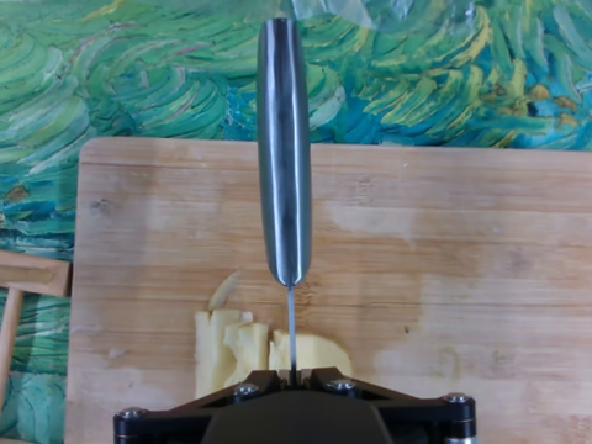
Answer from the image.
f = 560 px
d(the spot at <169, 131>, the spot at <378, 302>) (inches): 6
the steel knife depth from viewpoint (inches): 7
